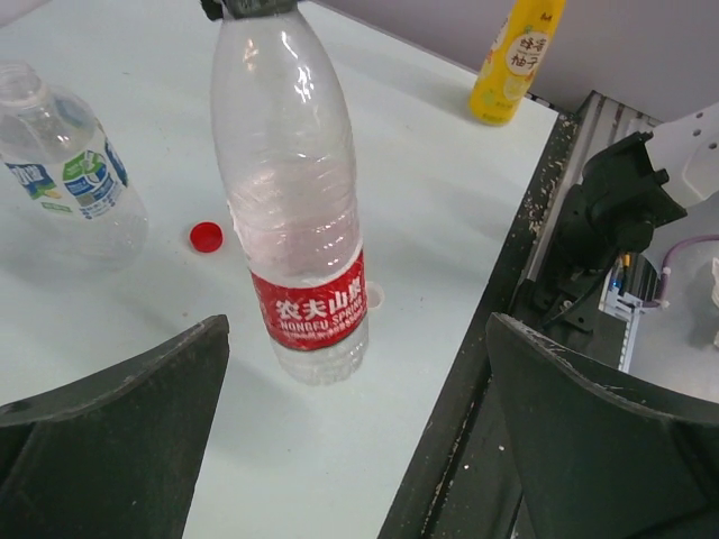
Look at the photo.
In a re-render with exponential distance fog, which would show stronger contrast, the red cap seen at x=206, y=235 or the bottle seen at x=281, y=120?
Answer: The bottle
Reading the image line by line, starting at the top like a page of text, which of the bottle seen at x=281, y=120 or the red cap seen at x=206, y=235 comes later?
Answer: The red cap
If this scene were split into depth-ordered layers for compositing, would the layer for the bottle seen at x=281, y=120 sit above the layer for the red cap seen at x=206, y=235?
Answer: Yes
